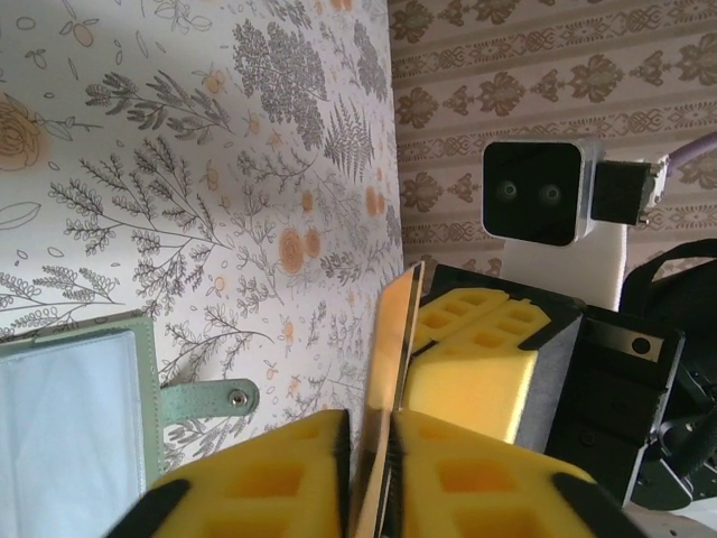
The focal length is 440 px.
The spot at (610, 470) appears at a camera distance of 154 millimetres.
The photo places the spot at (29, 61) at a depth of 178 millimetres.
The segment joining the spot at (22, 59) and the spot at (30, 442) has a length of 152 millimetres.
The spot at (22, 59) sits 175 millimetres from the camera.
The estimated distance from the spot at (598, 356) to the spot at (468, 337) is 68 millimetres.
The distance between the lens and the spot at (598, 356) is 167 millimetres.
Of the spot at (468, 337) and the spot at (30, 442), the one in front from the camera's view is the spot at (468, 337).
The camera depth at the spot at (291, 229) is 373 millimetres.
